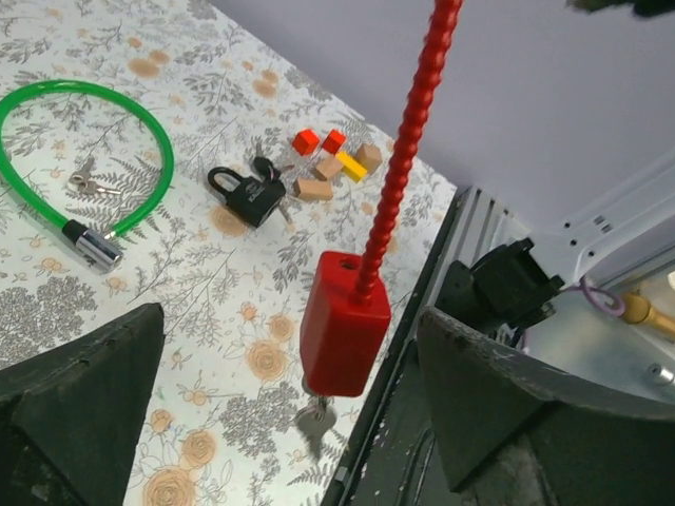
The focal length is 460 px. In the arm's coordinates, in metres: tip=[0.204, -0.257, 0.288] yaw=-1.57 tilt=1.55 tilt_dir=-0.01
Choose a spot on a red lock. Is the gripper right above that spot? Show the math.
Red lock: pixel (345, 326)
Going straight down, the gripper lands at: (286, 314)
Gap right in the picture ≈ 0.004 m
Gap up in the picture ≈ -0.020 m
Picture right, in the arm's axes = (cos(yaw), sin(yaw)) = (cos(-1.57), sin(-1.57)) = (0.001, -1.000)
Picture up, in the arm's axes = (-sin(yaw), cos(yaw)) = (1.000, 0.001)
Move = gap right × picture right + gap up × picture up = 0.004 × (0.001, -1.000) + (-0.020) × (1.000, 0.001) = (-0.020, -0.004) m
Goal = tip + move = (0.204, -0.257) + (-0.020, -0.004) = (0.184, -0.261) m
Length of the move = √((-0.020)² + (-0.004)²) = 0.02040 m
Lined up (within 0.02 m)? 0.02040 ≥ 0.02, so no
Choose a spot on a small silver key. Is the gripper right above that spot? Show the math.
Small silver key: pixel (317, 416)
Going straight down, the gripper lands at: (286, 314)
Gap right in the picture ≈ 0.144 m
Gap up in the picture ≈ 0.074 m, ignoring height (the point only appears below the landing spot because of the viewpoint)
Picture right, in the arm's axes = (cos(yaw), sin(yaw)) = (cos(-1.57), sin(-1.57)) = (0.001, -1.000)
Picture up, in the arm's axes = (-sin(yaw), cos(yaw)) = (1.000, 0.001)
Move = gap right × picture right + gap up × picture up = 0.144 × (0.001, -1.000) + 0.074 × (1.000, 0.001) = (0.074, -0.144) m
Goal = tip + move = (0.204, -0.257) + (0.074, -0.144) = (0.278, -0.401) m
Length of the move = √(0.074² + (-0.144)²) = 0.162 m
Lined up (within 0.02 m)? 0.162 ≥ 0.02, so no
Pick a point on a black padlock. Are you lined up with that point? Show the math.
Black padlock: pixel (255, 197)
Going straight down, the gripper lands at: (286, 314)
Gap right in the picture ≈ 0.056 m, ignoring height (the point only appears left of the landing spot because of the viewpoint)
Gap up in the picture ≈ 0.306 m
Picture right, in the arm's axes = (cos(yaw), sin(yaw)) = (cos(-1.57), sin(-1.57)) = (0.001, -1.000)
Picture up, in the arm's axes = (-sin(yaw), cos(yaw)) = (1.000, 0.001)
Move = gap right × picture right + gap up × picture up = 0.056 × (0.001, -1.000) + 0.306 × (1.000, 0.001) = (0.306, -0.056) m
Goal = tip + move = (0.204, -0.257) + (0.306, -0.056) = (0.510, -0.313) m
Length of the move = √(0.306² + (-0.056)²) = 0.311 m
Lined up (within 0.02 m)? 0.311 ≥ 0.02, so no
